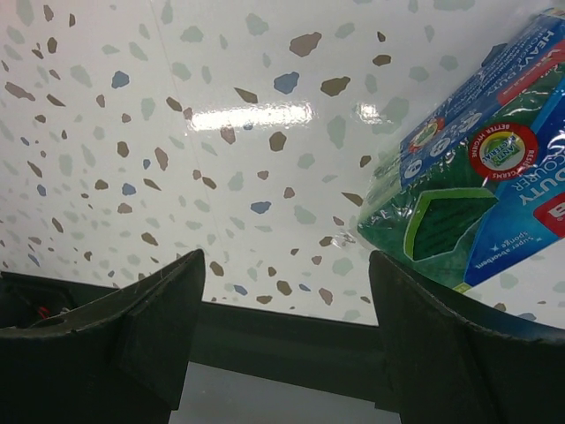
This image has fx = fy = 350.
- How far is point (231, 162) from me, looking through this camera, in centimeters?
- Estimated at 27 cm.
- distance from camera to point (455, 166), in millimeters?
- 156 mm.
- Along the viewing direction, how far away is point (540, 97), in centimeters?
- Looks like 13 cm.
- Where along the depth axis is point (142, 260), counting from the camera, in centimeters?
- Roughly 38 cm.
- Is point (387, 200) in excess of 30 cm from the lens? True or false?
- False.
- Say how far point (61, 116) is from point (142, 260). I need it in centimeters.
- Best guess: 16 cm.
